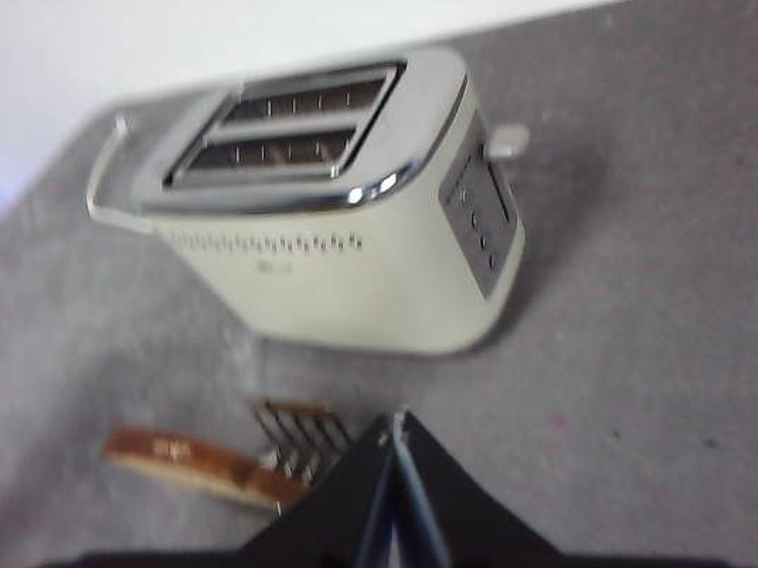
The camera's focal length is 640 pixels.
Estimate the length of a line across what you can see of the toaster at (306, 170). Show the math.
Actual size ~ 20.9 cm
Edges: (302, 341), (309, 72)
Size in pixels = sqrt((309 - 302)**2 + (341 - 72)**2) = 269 px
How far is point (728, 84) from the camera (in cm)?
55.8
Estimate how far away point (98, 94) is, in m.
1.109
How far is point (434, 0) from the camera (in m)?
0.788
